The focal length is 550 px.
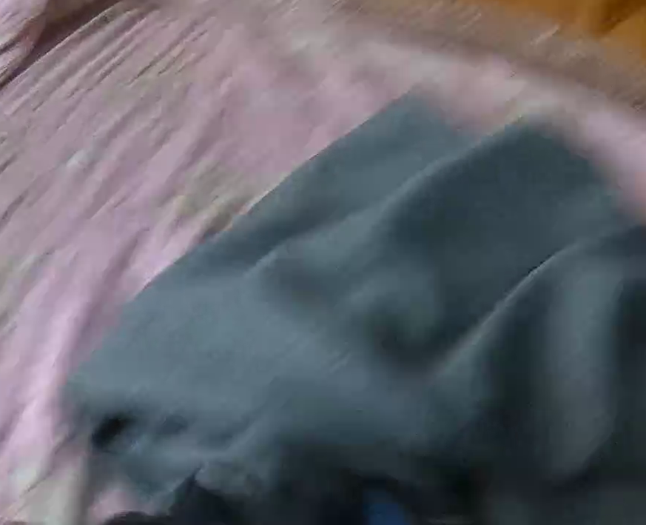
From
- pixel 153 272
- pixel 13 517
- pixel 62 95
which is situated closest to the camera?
pixel 13 517

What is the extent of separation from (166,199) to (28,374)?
0.419ft

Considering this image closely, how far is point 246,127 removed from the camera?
36.3 cm

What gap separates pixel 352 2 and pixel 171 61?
15.6 cm

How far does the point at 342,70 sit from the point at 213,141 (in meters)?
0.139

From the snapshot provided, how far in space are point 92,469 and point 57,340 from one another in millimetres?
70

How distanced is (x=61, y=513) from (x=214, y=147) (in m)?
0.237

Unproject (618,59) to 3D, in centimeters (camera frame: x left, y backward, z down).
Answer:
(-25.1, -41.0, -18.9)

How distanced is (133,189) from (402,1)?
273 millimetres

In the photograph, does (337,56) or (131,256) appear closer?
(131,256)

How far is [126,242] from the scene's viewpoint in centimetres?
28.3

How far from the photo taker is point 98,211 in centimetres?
29.6

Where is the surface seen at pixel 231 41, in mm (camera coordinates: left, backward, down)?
(73, -440, -191)

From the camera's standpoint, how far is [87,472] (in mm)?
197

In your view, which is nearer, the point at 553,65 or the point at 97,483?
the point at 97,483

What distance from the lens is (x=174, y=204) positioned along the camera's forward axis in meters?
0.306

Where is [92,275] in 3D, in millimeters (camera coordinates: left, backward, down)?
(116, -265, 3)

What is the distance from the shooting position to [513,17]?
1.352 ft

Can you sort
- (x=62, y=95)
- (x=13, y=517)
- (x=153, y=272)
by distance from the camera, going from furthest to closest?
(x=62, y=95), (x=153, y=272), (x=13, y=517)

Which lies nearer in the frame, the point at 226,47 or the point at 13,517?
the point at 13,517

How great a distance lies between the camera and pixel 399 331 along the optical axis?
195 mm

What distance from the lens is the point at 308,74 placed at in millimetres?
419

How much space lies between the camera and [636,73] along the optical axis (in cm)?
41.2
